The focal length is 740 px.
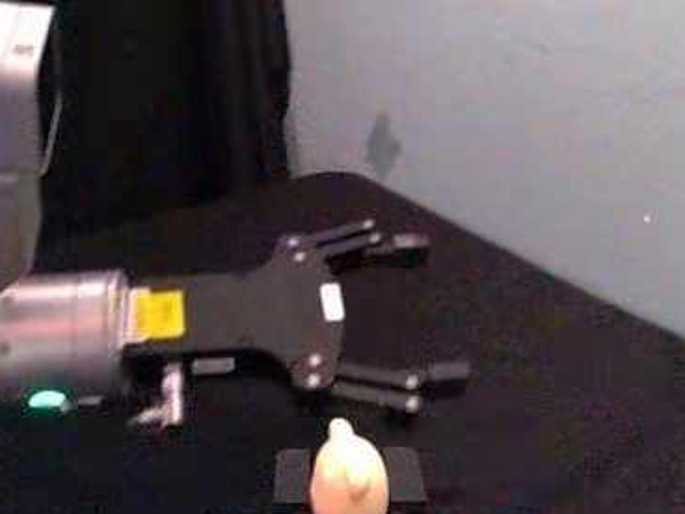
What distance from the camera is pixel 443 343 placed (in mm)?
530

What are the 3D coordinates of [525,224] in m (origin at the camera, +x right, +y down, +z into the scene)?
(0.156, -0.028, 0.633)

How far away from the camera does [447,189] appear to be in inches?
28.07

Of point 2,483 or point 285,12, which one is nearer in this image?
point 2,483

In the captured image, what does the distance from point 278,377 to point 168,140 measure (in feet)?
2.182

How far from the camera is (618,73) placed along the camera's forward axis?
503 mm

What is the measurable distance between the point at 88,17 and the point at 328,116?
0.980ft

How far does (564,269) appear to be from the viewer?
605 millimetres

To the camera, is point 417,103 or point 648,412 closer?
point 648,412

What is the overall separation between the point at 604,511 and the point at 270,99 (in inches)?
26.92

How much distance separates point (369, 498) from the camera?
0.142 m

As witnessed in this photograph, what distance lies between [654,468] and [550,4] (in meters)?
0.326

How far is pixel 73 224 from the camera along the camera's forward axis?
890 millimetres

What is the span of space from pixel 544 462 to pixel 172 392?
0.731 ft

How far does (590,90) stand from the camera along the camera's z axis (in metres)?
0.527

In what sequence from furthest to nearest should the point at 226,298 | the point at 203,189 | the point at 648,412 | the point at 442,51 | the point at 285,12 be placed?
the point at 203,189, the point at 285,12, the point at 442,51, the point at 648,412, the point at 226,298

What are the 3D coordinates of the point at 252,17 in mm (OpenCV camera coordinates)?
(-110, -291, 878)

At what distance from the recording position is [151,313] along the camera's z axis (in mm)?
322

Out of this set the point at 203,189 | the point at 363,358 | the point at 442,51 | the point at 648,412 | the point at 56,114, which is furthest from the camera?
the point at 203,189

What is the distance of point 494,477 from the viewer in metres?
0.410

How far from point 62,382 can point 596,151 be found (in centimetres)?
40.7

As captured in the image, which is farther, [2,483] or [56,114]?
[2,483]

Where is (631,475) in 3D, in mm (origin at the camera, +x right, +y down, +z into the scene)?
(156, 118, 404)
